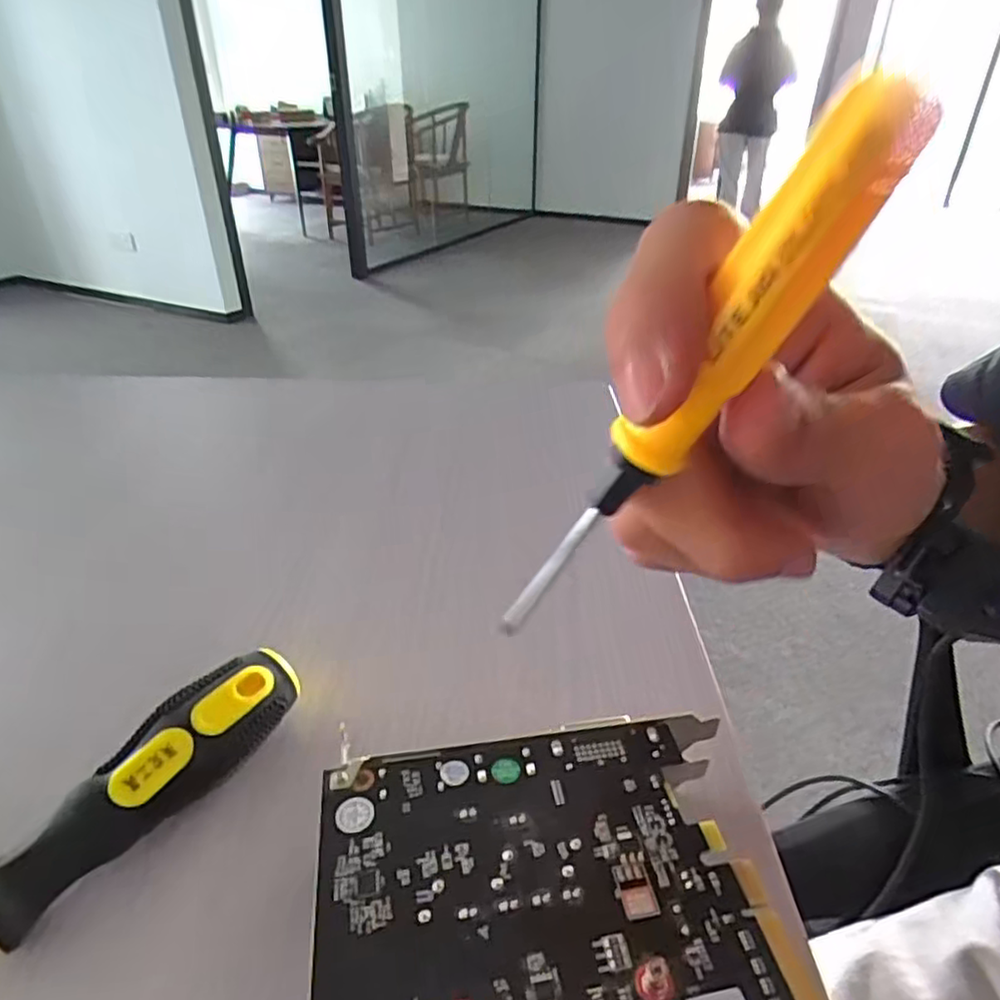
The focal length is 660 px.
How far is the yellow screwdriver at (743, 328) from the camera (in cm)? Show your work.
Edge pixels: (904, 74), (511, 635)
Physical span parallel to the image plane: about 12.9 cm
Span in the image = sqrt((904 - 511)^2 + (635 - 74)^2) = 685 px
Depth = focal length * physical span / span in the image = 660 * 12.9 / 685 = 12.4 cm
